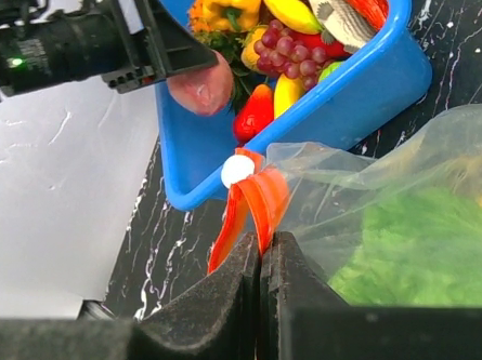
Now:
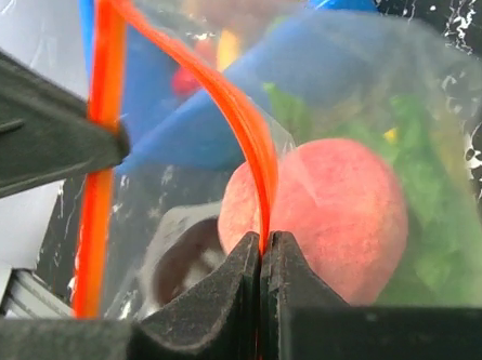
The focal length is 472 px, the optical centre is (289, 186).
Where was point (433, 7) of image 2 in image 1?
[478, 49]
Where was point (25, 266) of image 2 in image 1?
[95, 298]
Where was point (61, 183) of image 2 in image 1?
[128, 218]
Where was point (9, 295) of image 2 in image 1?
hidden
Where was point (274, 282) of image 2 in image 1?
on the gripper
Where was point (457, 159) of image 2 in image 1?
out of view
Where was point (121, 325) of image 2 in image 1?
on the gripper
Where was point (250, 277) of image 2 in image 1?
on the gripper
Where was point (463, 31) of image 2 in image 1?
out of view
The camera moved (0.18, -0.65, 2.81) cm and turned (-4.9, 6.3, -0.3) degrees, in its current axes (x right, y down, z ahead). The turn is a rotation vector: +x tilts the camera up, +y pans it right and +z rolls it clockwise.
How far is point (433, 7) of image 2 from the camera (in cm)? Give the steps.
In image 1: (478, 49)
Lens distortion: small
Without the rotation = (478, 49) rotated by (4.9, -6.3, 0.3) degrees = (425, 11)
Shift in x = 425 − 433 = -8 px, too small to triangulate
Depth by eye ≈ 42.1 cm
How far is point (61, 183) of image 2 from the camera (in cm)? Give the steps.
In image 1: (128, 218)
Lens distortion: small
Without the rotation = (128, 218) rotated by (4.9, -6.3, 0.3) degrees = (68, 177)
Shift in x = 68 − 61 = 7 px, too small to triangulate
Depth by eye ≈ 73.6 cm
